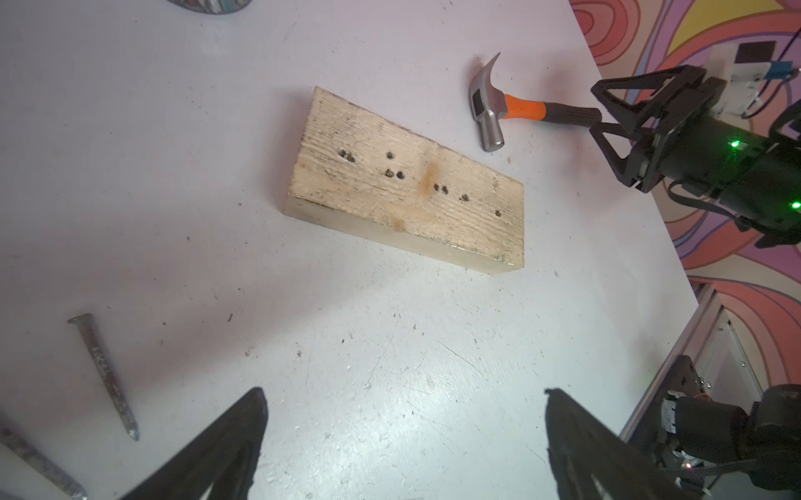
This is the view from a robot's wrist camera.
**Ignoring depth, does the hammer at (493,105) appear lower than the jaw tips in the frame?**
No.

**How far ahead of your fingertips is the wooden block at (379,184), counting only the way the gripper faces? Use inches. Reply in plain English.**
The wooden block at (379,184) lies ahead of the gripper tips, along the gripper axis, by 5.3 inches.

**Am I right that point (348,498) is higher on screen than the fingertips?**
No.

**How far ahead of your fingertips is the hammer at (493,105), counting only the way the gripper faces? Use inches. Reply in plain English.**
The hammer at (493,105) lies ahead of the gripper tips, along the gripper axis, by 10.9 inches.

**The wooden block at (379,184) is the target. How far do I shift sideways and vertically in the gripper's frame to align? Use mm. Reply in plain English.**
To line the gripper up with the wooden block at (379,184) in its own frame, it should move 16 millimeters left and 34 millimeters up.

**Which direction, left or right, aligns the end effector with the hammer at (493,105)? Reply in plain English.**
With respect to the fingers, the hammer at (493,105) is located on the right.

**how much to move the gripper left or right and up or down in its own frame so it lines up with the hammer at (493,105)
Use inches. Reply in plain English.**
Aligning the claw with the hammer at (493,105) in the gripper's own frame takes 4.0 inches right and 3.1 inches up.

